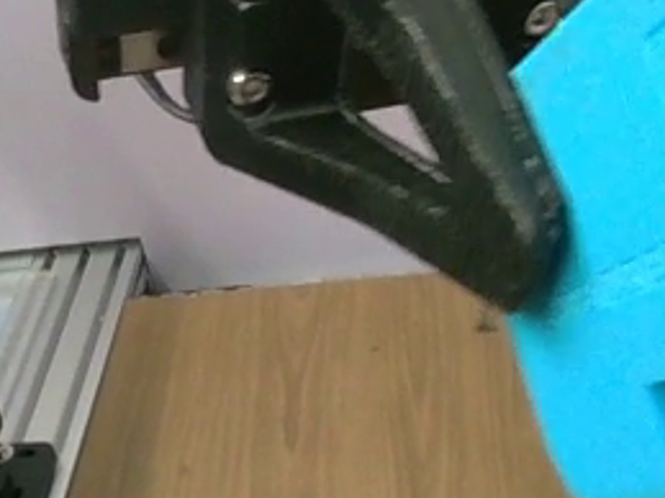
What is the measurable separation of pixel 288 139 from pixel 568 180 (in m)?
0.06

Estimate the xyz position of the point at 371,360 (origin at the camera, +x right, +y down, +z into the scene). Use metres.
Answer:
(0.022, 0.070, 0.640)

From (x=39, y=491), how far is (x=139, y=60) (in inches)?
17.48

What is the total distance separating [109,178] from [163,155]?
47 mm

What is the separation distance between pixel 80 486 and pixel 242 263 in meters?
0.25

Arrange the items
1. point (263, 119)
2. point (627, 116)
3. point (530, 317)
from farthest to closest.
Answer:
point (263, 119), point (530, 317), point (627, 116)

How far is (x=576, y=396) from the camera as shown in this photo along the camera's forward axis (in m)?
0.13

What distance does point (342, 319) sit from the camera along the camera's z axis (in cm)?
67.5

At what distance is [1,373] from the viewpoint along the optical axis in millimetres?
671

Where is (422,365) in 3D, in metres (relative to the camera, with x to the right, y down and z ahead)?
(0.052, 0.071, 0.630)

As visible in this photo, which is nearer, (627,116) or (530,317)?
(627,116)

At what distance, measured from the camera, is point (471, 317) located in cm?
66.0

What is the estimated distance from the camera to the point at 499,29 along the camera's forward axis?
0.17m

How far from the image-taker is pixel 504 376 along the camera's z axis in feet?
2.01

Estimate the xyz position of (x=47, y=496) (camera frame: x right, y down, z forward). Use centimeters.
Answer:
(-16.6, 14.5, 57.0)

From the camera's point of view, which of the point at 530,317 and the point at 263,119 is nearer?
the point at 530,317

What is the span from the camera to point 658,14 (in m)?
0.10

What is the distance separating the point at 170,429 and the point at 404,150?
0.49 metres

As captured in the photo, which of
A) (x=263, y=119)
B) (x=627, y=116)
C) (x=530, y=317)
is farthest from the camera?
(x=263, y=119)

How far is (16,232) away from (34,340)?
0.12m

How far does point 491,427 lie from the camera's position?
1.911 ft

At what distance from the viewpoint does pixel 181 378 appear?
649 mm
